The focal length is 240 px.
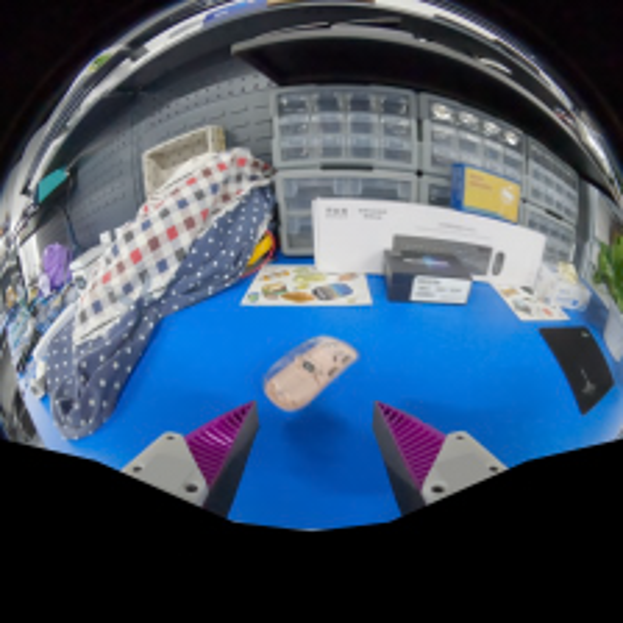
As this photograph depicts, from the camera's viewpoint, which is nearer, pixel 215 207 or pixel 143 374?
pixel 143 374

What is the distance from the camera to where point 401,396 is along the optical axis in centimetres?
23.0

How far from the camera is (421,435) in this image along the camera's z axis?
103 millimetres

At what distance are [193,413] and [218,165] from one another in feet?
1.419

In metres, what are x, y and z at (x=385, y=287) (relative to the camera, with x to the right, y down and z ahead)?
(0.129, -0.040, 0.415)

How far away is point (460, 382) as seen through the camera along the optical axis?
0.760 ft

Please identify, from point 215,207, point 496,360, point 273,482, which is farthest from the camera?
point 215,207

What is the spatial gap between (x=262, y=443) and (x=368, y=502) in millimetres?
108

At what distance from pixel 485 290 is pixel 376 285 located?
0.233 metres

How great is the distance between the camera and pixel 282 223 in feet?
1.608

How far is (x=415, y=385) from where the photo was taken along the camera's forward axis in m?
0.239

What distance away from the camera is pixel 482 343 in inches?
11.00

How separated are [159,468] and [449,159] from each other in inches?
22.49

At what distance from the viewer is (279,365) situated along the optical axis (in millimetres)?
259

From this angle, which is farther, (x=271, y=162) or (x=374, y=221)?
(x=271, y=162)

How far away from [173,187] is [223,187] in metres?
0.105

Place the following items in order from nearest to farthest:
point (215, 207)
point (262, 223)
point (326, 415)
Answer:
point (326, 415) → point (215, 207) → point (262, 223)

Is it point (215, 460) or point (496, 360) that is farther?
point (496, 360)

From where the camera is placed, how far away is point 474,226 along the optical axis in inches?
14.29

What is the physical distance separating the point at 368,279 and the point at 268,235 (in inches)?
8.76

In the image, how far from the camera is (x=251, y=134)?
50.7 centimetres

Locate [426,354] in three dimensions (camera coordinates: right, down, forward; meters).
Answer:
(0.142, 0.054, 0.276)

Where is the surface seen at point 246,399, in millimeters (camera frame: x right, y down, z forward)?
(-70, 93, 239)
